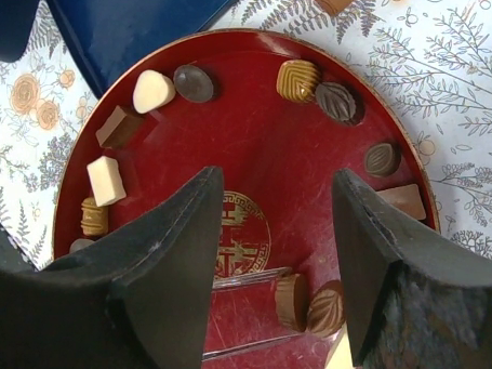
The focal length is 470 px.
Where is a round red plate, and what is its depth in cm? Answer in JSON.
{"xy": [276, 143], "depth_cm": 33.3}
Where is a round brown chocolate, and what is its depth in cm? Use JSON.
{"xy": [336, 102], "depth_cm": 30.4}
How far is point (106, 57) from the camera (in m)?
0.414
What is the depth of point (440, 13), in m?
0.301
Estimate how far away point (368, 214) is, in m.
0.100
